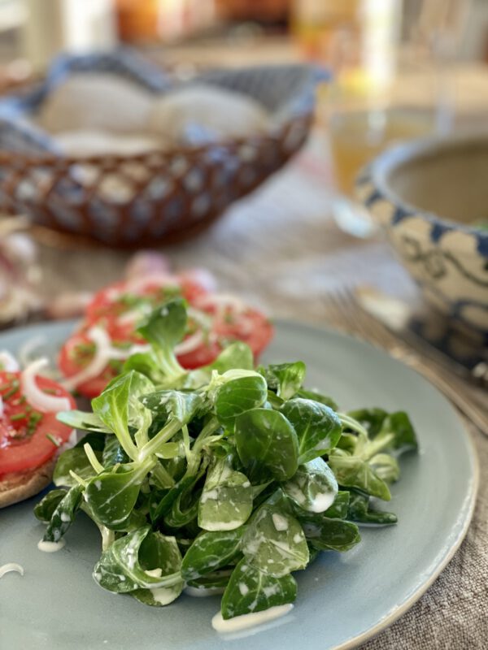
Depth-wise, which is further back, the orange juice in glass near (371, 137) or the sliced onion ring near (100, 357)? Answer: The orange juice in glass
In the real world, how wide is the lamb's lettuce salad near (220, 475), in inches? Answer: Approximately 4.6 inches
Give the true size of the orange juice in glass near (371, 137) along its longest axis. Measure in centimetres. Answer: Approximately 7.3 centimetres
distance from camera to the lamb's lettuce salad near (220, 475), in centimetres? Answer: Approximately 38.1 centimetres
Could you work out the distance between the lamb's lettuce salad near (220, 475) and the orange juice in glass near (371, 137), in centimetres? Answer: Approximately 40.5 centimetres
